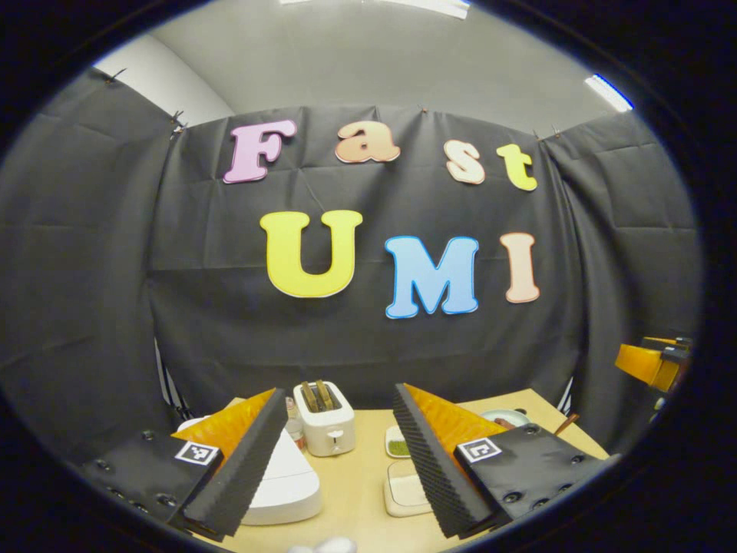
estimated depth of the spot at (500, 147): 80.8cm
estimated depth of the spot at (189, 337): 64.7cm
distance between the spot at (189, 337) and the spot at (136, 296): 26.9cm
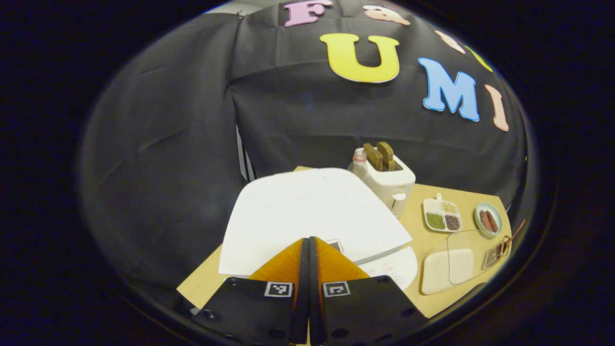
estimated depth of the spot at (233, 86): 66.1cm
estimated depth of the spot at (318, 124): 67.6cm
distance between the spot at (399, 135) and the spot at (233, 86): 91.8cm
